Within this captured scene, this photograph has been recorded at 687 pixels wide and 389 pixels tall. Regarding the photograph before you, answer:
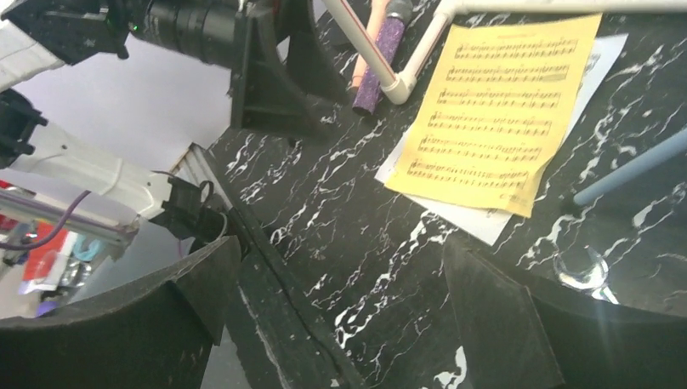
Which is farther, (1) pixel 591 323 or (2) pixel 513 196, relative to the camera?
(2) pixel 513 196

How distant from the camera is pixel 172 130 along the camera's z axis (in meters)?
0.895

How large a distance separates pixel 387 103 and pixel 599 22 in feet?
1.013

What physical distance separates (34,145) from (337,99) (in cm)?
38.5

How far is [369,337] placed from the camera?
1.530ft

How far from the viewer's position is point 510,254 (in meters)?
0.415

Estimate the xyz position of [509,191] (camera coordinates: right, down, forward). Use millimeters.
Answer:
(195, -3, 430)

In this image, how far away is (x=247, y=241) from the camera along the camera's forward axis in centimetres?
67.6

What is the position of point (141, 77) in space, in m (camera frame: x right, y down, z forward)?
(-0.438, -0.255, 0.797)

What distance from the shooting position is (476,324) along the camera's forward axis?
0.113 metres

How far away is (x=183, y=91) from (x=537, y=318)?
3.033 ft

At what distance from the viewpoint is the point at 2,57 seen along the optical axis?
1.121 feet

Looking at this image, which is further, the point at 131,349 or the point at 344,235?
the point at 344,235

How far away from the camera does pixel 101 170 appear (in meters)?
0.528

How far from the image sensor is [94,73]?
751mm

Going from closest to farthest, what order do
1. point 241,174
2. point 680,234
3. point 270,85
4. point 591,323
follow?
point 591,323 → point 270,85 → point 680,234 → point 241,174

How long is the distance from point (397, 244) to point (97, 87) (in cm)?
70.8

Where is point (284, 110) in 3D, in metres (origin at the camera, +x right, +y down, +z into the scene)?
(-0.050, -0.071, 0.312)

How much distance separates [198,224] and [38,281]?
2.347 ft

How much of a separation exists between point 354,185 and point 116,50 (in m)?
0.361

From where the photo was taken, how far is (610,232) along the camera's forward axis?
14.60 inches

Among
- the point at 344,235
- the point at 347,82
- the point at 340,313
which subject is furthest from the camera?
the point at 347,82

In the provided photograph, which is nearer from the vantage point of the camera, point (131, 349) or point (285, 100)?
point (131, 349)
